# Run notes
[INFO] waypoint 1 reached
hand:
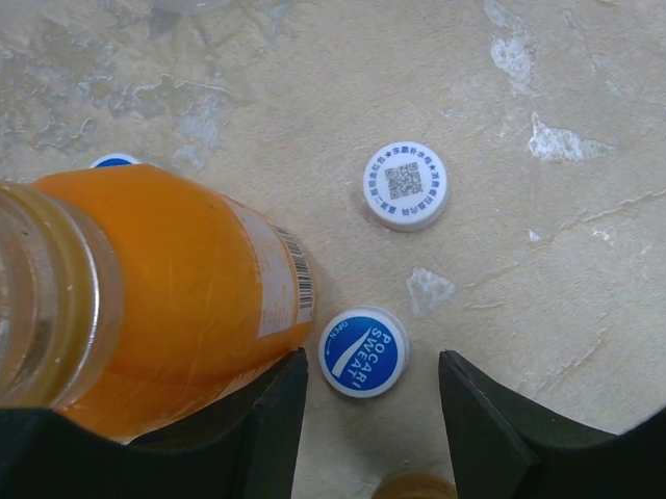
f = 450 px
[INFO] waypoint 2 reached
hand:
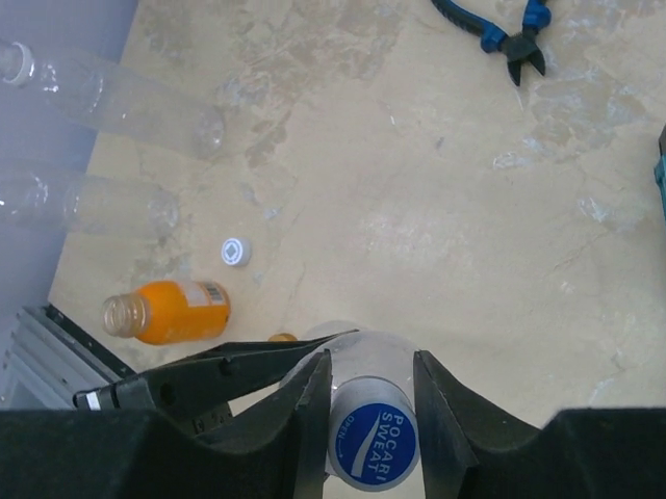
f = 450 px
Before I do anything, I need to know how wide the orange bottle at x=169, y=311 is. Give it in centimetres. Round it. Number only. 6
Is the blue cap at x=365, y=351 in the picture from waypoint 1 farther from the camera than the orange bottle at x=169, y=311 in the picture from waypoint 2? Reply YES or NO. NO
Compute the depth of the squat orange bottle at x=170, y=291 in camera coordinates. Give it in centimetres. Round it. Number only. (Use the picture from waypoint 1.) 9
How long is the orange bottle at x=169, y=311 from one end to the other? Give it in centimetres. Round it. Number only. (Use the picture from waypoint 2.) 12
